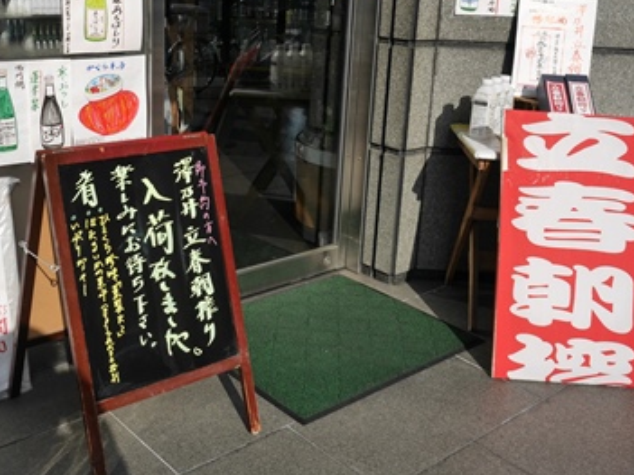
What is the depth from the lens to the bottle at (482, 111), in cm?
308.2
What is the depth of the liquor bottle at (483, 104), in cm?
308.2
